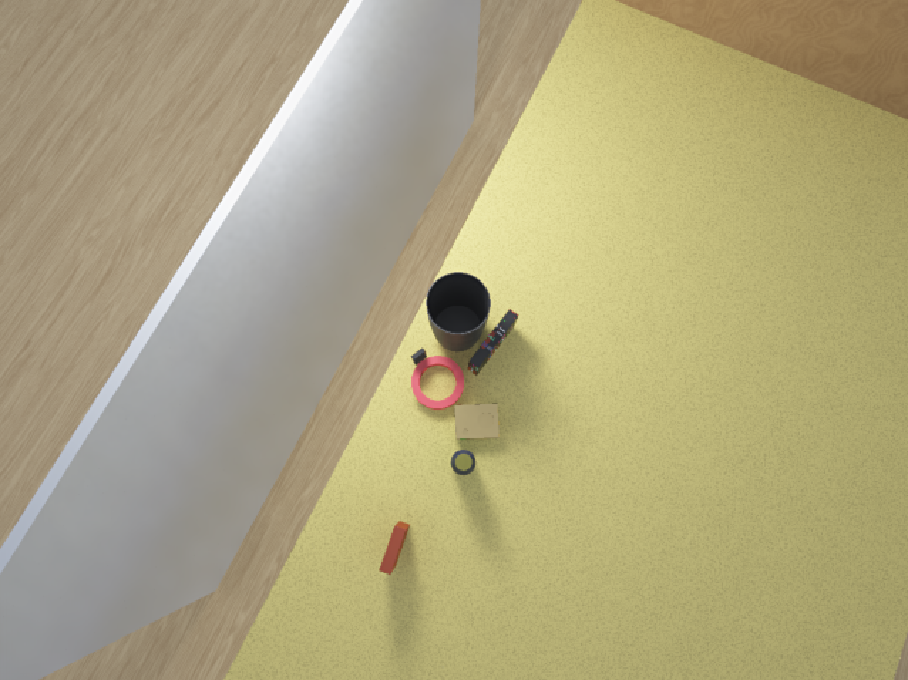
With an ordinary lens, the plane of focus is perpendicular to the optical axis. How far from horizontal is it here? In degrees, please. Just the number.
13

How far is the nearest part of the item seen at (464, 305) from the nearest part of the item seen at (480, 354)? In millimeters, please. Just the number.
13

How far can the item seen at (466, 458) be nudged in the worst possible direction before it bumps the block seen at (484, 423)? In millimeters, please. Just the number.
23

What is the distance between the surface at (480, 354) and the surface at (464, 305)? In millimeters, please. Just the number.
150

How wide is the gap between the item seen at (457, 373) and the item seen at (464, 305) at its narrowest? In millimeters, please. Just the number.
18

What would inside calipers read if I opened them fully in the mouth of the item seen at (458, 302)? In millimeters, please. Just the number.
115

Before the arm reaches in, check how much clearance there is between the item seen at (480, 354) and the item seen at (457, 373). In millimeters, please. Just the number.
14

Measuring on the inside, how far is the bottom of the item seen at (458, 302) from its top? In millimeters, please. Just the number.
188

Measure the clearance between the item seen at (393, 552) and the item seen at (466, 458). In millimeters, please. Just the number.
133

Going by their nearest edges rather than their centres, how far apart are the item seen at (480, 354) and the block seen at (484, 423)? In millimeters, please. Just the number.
62

